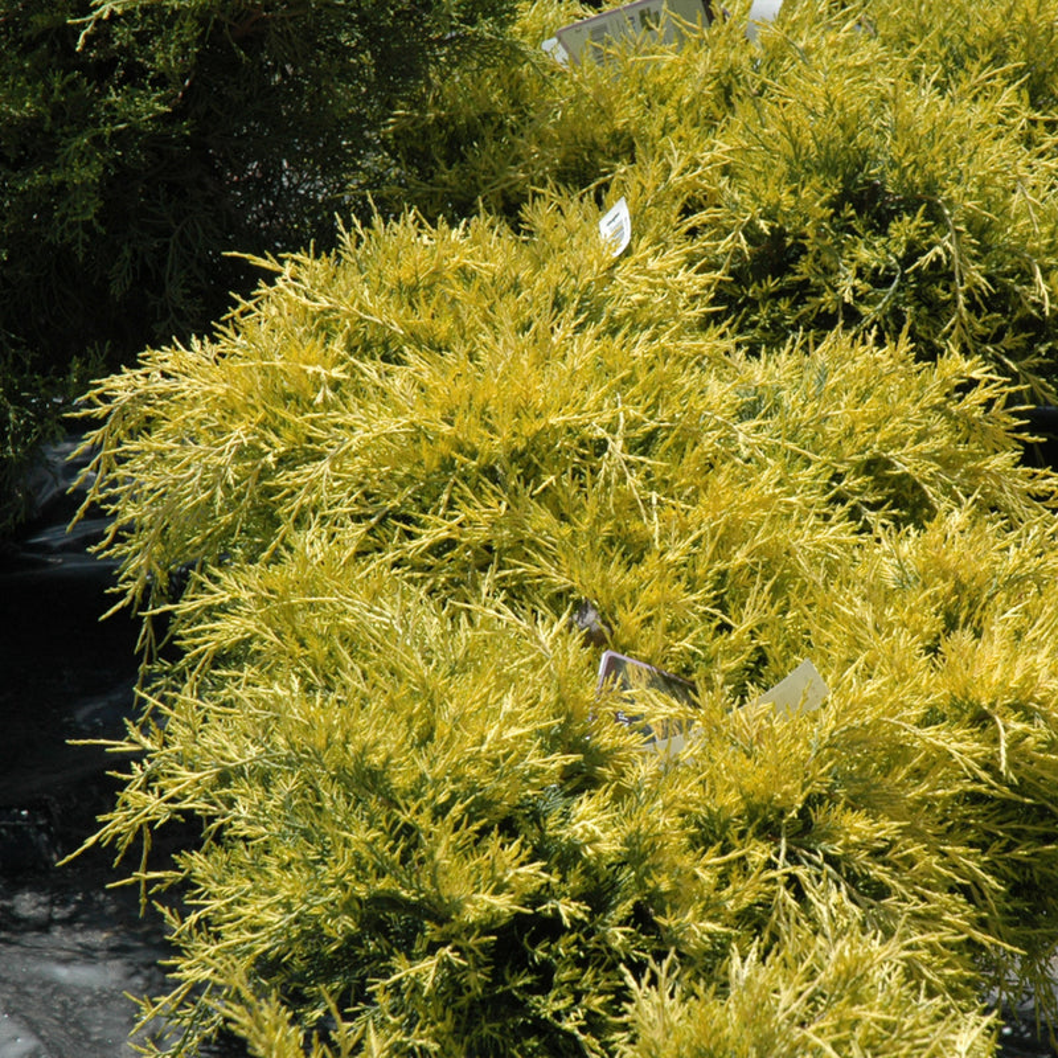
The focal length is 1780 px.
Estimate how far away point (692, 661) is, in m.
1.464
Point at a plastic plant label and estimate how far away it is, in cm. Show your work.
Position in the image: (650, 680)
Edges: (607, 651), (687, 742)
Apparent span = √((687 − 607)² + (742 − 651)²) = 121 px
Real span ≈ 9.6 cm
Distance = focal length × real span / apparent span = 1780 × 9.6 / 121 = 141.2 cm
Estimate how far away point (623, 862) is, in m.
1.279
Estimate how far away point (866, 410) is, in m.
1.687
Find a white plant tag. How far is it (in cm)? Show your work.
Position in the image: (798, 691)
Edges: (758, 704), (824, 681)
Apparent span = √((824 − 758)² + (704 − 681)²) = 70 px
Real span ≈ 5.4 cm
Distance = focal length × real span / apparent span = 1780 × 5.4 / 70 = 137.3 cm
